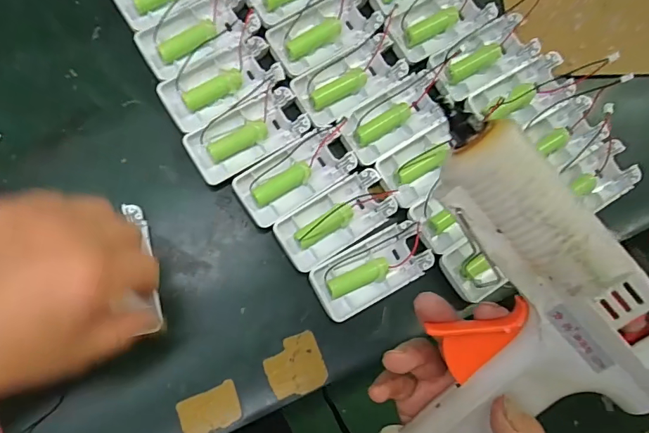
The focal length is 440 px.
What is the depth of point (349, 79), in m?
0.343
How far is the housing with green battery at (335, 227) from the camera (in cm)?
34.1
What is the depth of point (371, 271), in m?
0.334
